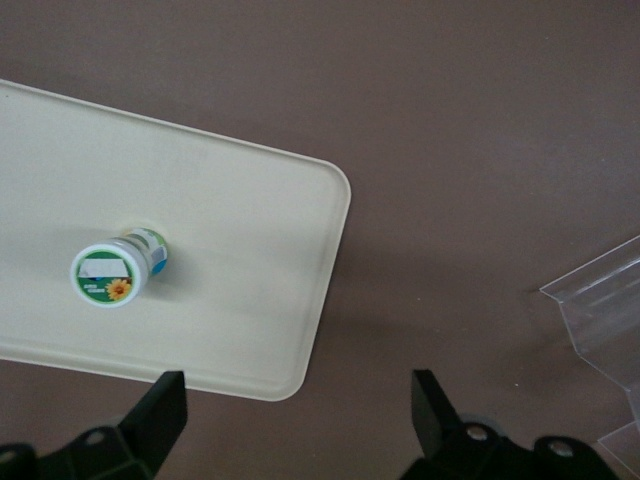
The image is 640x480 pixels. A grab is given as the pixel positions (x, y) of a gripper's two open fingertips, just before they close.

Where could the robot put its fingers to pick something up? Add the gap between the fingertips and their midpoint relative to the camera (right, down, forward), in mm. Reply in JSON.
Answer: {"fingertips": [[93, 230], [149, 300]], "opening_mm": 77, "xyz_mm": [-178, 23, 336]}

